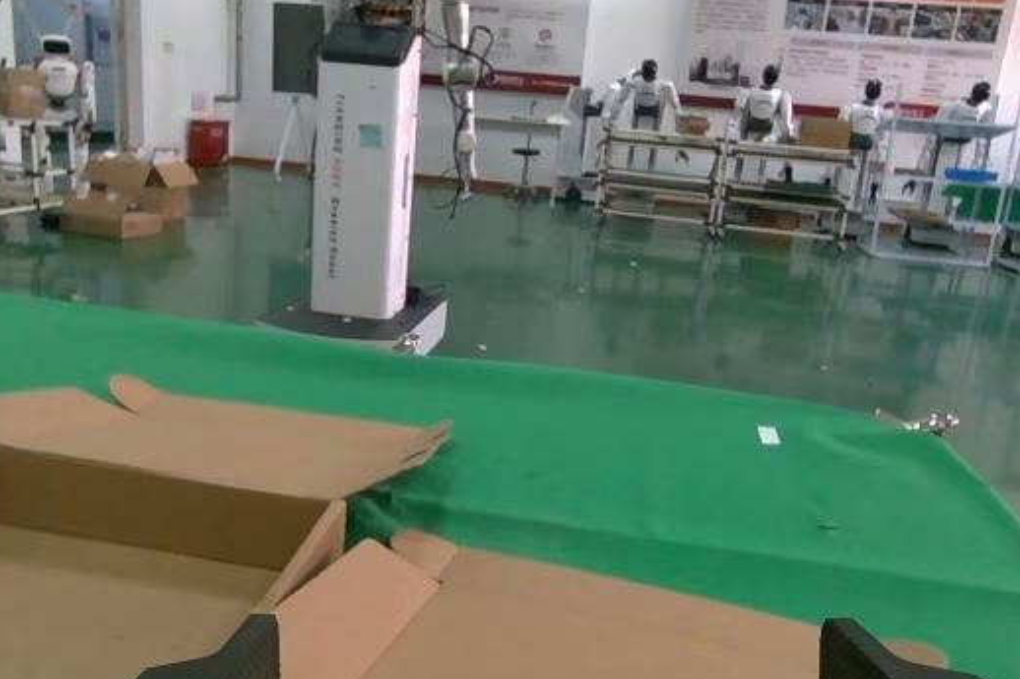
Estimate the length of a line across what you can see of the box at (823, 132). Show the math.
Physical span ≈ 35.5 cm
Edge pixels: (799, 129), (850, 136)
Apparent span = √((850 − 799)² + (136 − 129)²) = 51 px
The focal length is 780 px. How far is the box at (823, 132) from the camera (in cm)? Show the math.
Distance = focal length × physical span / apparent span = 780 × 35.5 / 51 = 542.9 cm
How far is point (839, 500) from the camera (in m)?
0.587
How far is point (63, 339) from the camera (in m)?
0.807
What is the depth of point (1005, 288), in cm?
483.8
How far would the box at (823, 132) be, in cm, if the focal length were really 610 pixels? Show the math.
Distance = focal length × physical span / apparent span = 610 × 35.5 / 51 = 424.6 cm
